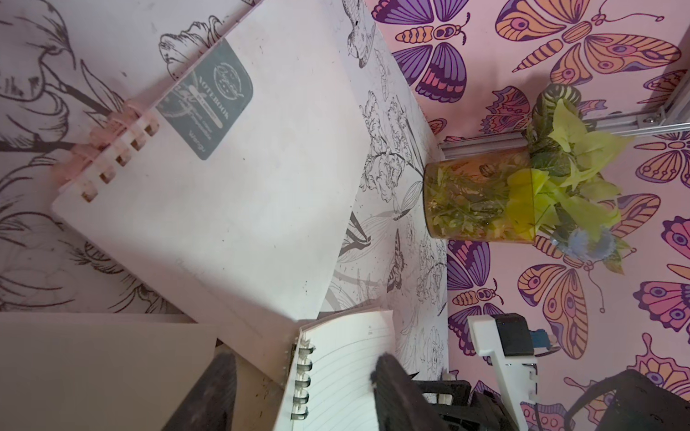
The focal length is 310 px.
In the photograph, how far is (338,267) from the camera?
29.2 centimetres

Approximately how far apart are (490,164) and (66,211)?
0.610 m

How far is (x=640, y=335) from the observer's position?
638 millimetres

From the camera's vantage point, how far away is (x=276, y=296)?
198mm

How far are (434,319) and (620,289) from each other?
355 millimetres

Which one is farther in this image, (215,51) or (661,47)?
(661,47)

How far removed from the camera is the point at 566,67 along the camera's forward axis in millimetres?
552

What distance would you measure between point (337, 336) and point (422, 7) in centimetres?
41.6

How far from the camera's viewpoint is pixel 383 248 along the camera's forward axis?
39.8 cm

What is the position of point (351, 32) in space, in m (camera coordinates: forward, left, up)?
(0.339, -0.005, 0.194)

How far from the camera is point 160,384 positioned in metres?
0.135

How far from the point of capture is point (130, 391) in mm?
124

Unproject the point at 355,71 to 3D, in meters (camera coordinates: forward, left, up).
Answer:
(0.342, -0.009, 0.153)

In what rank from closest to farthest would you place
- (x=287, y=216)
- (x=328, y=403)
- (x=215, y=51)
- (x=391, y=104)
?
1. (x=215, y=51)
2. (x=287, y=216)
3. (x=328, y=403)
4. (x=391, y=104)

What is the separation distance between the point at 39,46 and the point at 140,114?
0.038 meters

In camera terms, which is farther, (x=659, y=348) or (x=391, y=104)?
(x=659, y=348)

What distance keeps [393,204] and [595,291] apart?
0.503 meters

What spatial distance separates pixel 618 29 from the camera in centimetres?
47.5

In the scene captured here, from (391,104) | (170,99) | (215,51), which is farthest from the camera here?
(391,104)

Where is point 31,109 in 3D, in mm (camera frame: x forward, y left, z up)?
(94, 111, 35)

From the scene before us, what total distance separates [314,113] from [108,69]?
0.154m

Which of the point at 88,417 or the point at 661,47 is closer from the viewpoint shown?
the point at 88,417

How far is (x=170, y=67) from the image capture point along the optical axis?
0.467ft
